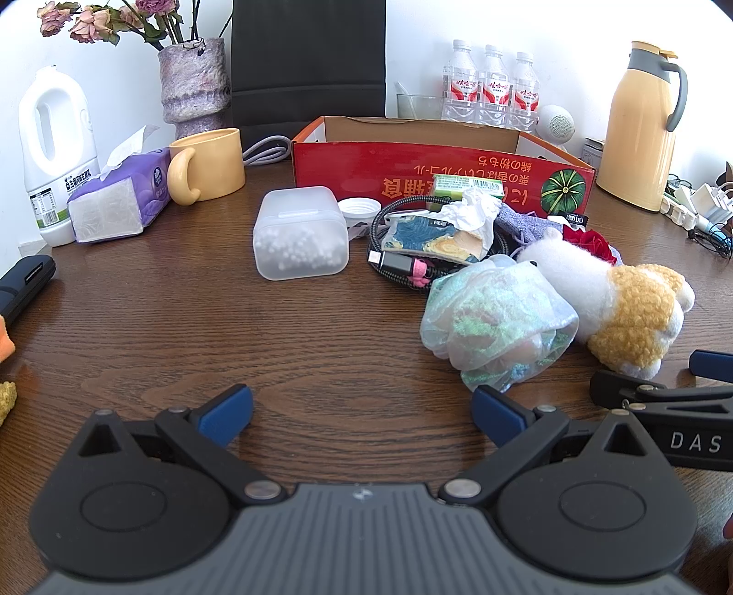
1. Find the depth of the spot at pixel [337, 307]. Measure in inches. Digits only.
8.5
2. From this vantage point, how far off is the spot at pixel [382, 295] in inches? Digits only.
8.9
3. depth of the spot at pixel [297, 213]
Measure in inches. Digits only.
9.0
4. Quick one: the spot at pixel [221, 170] or the spot at pixel [527, 231], which is farther out from the camera?
spot at pixel [221, 170]
5. What's the straight distance from the spot at pixel [337, 307] over to the spot at pixel [297, 213] in inches? Digits only.
2.9
6. Quick check: how far is the spot at pixel [527, 231] from the spot at pixel [280, 117] in inches? Digits only.
17.3
7. Camera-wise, the spot at pixel [266, 301] or the spot at pixel [280, 117], which is closer?
spot at pixel [266, 301]
8. Measure the spot at pixel [266, 301] to the spot at pixel [221, 170], straight line. Measure in inches. Digits only.
9.7
